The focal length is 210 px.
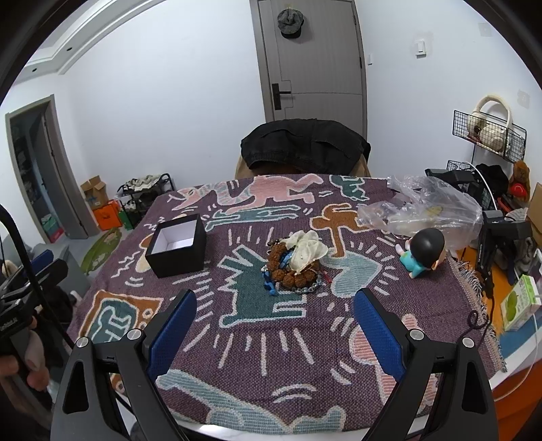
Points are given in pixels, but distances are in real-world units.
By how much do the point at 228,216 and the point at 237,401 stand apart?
41.6 cm

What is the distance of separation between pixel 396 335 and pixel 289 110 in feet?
5.91

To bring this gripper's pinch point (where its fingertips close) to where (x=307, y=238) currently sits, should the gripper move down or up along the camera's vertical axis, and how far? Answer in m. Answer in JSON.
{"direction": "up", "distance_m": 0.028}

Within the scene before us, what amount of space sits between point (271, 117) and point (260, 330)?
170.2 cm

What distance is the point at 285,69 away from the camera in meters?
1.30

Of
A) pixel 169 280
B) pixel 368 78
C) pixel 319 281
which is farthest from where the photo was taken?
pixel 368 78

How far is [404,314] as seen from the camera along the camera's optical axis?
24.2 centimetres

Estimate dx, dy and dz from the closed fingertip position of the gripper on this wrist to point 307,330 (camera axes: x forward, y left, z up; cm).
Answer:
(12.5, -4.3, -9.3)

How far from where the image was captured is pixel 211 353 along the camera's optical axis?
0.787ft

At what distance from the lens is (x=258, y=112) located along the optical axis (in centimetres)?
154.1

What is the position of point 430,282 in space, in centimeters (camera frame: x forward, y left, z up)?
(27.5, -26.5, -8.2)

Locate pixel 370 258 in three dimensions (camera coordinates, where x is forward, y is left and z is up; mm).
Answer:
(347, -173, -45)

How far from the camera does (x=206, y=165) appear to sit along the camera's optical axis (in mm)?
1818

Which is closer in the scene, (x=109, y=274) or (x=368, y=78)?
(x=109, y=274)

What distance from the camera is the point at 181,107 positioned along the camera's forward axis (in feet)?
4.85

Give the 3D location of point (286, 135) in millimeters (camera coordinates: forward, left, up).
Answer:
(743, -48, 378)

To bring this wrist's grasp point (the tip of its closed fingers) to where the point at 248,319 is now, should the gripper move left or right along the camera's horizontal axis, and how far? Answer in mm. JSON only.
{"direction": "left", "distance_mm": 38}

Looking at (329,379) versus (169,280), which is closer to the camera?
(329,379)

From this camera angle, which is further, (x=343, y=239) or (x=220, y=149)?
(x=220, y=149)

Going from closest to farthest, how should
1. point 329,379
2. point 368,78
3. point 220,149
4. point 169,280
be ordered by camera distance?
point 329,379, point 169,280, point 368,78, point 220,149

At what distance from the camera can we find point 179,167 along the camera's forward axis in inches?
71.63

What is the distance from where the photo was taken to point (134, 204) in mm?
1827

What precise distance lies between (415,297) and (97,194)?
2881 millimetres

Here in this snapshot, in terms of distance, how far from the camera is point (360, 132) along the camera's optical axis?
1597mm

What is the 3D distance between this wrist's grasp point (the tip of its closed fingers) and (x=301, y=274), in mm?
190

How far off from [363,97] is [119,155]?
8.177ft

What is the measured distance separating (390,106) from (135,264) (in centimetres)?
161.1
